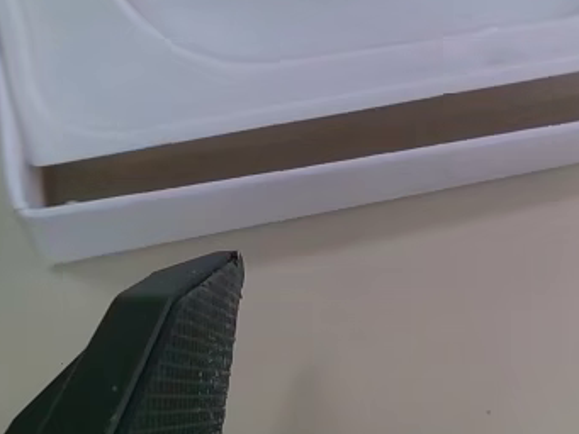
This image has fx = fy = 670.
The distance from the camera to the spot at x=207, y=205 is 14 cm.
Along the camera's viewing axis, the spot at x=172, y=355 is 7 cm out.
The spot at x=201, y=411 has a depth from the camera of 8 cm.
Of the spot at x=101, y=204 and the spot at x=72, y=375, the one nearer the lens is the spot at x=72, y=375.
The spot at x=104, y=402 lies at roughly 6 cm from the camera.
